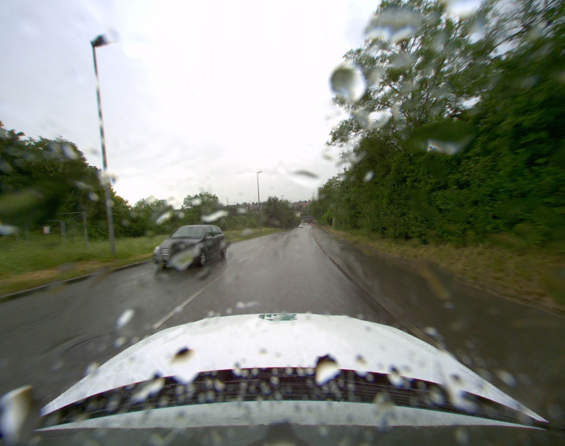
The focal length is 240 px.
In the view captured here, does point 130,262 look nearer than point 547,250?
No

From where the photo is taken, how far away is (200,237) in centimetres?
978

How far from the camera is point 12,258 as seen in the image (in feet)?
21.1

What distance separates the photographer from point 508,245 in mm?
5461

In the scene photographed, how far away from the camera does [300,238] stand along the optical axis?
934 inches

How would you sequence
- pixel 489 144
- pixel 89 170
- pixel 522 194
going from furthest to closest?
pixel 89 170
pixel 489 144
pixel 522 194

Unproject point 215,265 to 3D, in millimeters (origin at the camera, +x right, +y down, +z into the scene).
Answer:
(-2575, 1613, 8907)

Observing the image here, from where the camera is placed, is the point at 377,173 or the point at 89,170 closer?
the point at 377,173

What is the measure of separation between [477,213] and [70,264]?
1183 cm

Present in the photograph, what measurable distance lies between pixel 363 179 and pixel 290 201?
210ft

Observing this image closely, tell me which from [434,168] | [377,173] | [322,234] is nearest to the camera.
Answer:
[434,168]

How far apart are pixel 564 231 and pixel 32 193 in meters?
31.6

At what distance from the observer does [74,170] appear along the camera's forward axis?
70.4 feet

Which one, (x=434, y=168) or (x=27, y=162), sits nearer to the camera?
(x=434, y=168)

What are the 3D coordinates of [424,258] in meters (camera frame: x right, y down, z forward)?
(4.43, 1.09, 7.52)

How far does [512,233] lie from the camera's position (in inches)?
213

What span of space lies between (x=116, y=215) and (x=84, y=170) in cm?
575

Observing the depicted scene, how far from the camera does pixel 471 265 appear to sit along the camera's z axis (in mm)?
5849

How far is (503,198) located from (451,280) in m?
2.17

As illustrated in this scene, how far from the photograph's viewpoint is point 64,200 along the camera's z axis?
18735mm

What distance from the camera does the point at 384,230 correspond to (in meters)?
12.5

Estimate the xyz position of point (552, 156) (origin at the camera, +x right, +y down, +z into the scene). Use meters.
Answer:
(5.23, -1.28, 4.79)

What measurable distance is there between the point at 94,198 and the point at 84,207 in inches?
65.0
